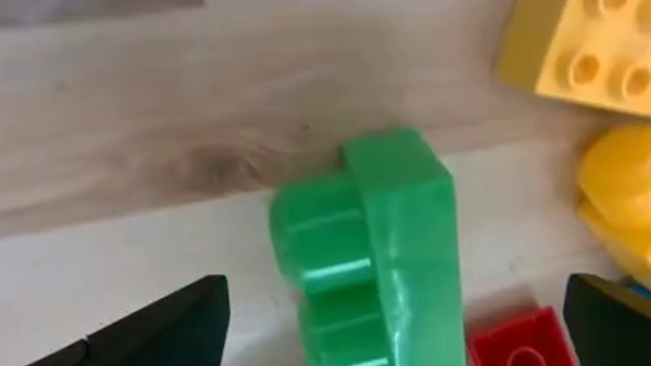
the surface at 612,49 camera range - 4.5in.
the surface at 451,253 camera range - 4.3in.
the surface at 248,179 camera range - 5.0in.
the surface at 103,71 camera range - 4.3in.
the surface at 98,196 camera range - 4.7in.
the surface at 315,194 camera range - 4.5in.
